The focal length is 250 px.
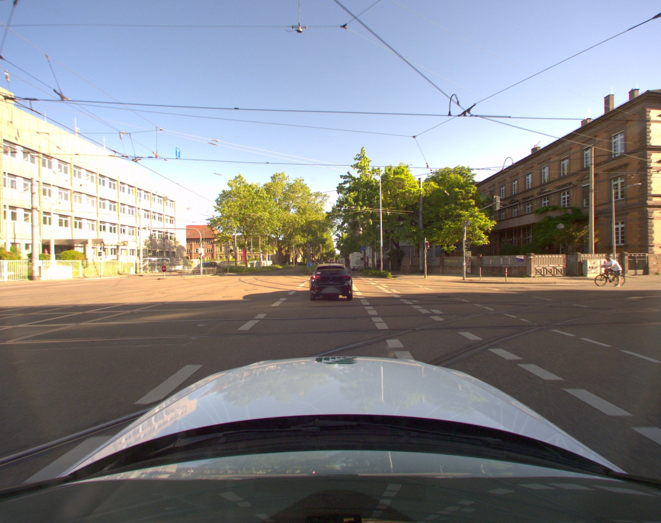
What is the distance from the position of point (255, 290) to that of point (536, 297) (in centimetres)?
1283

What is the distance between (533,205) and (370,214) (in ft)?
79.4

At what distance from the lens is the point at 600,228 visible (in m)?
25.6

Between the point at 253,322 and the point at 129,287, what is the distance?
16.6 metres

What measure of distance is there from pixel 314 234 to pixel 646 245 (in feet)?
162

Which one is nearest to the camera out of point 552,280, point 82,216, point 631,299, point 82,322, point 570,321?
point 570,321

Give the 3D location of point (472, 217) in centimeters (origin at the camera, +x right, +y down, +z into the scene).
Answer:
(1270, -390, 2256)

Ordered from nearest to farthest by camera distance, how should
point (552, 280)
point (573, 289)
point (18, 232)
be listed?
1. point (573, 289)
2. point (552, 280)
3. point (18, 232)

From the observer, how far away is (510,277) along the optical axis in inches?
782

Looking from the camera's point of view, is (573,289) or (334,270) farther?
(573,289)

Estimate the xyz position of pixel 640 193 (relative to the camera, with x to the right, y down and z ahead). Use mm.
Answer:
(27380, -5889, 22116)

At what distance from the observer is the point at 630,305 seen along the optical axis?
8165mm

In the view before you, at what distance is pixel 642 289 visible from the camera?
1184 centimetres

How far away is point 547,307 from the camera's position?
789cm

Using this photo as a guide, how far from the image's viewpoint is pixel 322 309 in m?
8.05

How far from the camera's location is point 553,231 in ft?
84.5

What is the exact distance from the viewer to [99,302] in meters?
10.9

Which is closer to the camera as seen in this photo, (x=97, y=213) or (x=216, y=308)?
(x=216, y=308)

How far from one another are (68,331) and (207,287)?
417 inches

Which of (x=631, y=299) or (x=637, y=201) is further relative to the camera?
(x=637, y=201)

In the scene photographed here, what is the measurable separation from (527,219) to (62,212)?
72.3 meters

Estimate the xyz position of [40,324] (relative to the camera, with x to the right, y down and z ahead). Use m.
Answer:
(-8.01, 1.72, 7.06)

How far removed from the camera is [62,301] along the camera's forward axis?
11724 mm
